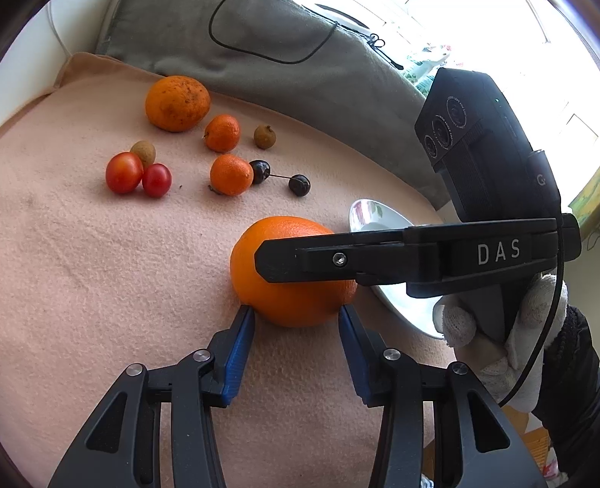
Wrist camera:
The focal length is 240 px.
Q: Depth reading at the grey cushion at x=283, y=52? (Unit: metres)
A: ~0.250 meters.
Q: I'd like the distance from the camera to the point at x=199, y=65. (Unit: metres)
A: ~0.245 meters.
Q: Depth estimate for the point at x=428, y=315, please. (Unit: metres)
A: ~0.221 meters.
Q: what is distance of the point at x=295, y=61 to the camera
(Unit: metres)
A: ~0.244 meters.
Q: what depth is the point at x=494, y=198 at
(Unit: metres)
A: ~0.084 meters.
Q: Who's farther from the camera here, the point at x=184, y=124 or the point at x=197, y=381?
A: The point at x=184, y=124.
